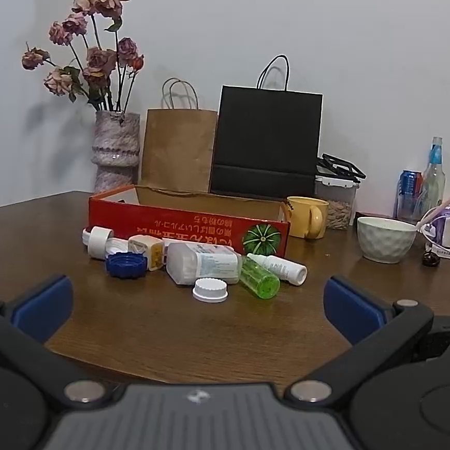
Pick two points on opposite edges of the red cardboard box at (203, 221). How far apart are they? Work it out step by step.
Physical size ≈ 32.9 cm
Endpoints: (88, 208), (288, 231)
Size in the image = √((288 - 88)² + (231 - 208)²) = 201 px
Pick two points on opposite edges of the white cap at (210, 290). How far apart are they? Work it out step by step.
Physical size ≈ 4.0 cm
Endpoints: (192, 290), (227, 290)
Size in the image = 227 - 192 = 35 px
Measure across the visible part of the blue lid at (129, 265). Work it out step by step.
Physical size ≈ 5.3 cm
Endpoints: (105, 265), (146, 265)
Size in the image = 146 - 105 = 41 px
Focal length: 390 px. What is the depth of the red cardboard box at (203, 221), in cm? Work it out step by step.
Depth = focal length · physical size / size in the image = 390 · 32.9 / 201 = 63.8 cm
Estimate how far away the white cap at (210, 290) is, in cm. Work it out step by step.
Depth = focal length · physical size / size in the image = 390 · 4.0 / 35 = 44.6 cm
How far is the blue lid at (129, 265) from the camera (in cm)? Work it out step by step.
Depth = focal length · physical size / size in the image = 390 · 5.3 / 41 = 50.4 cm
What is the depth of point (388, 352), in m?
0.07
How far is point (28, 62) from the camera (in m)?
0.98
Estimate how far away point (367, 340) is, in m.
0.07
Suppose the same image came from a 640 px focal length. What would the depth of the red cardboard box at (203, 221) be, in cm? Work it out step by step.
Depth = focal length · physical size / size in the image = 640 · 32.9 / 201 = 104.8 cm
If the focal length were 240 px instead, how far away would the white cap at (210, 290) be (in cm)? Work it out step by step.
Depth = focal length · physical size / size in the image = 240 · 4.0 / 35 = 27.4 cm
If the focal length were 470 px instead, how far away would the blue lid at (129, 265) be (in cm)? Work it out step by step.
Depth = focal length · physical size / size in the image = 470 · 5.3 / 41 = 60.8 cm
